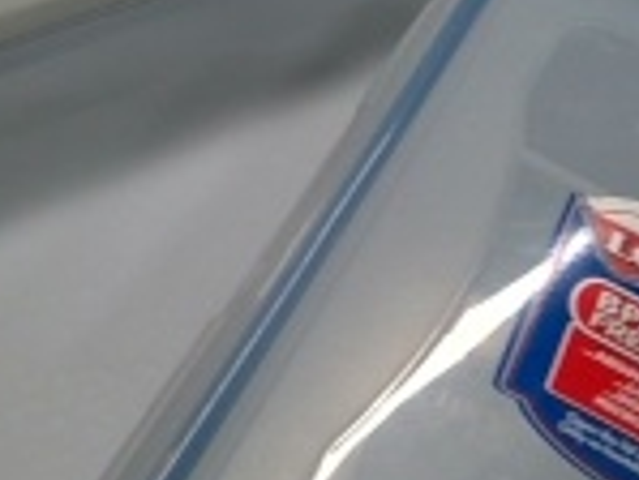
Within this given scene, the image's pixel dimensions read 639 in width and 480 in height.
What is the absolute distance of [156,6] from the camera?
0.256 meters

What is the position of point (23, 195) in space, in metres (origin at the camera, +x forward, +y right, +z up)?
(0.215, -0.070, 0.011)

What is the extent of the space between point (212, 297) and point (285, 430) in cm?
3.6

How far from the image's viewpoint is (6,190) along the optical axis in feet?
0.704

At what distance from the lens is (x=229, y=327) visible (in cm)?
20.9

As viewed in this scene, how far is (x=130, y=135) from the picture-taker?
23.1 centimetres

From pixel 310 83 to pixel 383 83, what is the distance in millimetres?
20

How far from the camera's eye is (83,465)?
0.607ft

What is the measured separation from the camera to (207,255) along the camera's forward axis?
219 mm

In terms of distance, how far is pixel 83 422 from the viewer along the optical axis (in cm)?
19.0

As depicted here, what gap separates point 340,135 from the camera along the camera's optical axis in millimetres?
243

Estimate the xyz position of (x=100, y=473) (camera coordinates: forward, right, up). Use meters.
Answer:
(0.185, -0.045, -0.047)

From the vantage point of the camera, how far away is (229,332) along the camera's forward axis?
0.208 meters

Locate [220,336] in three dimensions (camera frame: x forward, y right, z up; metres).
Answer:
(0.207, -0.022, -0.022)
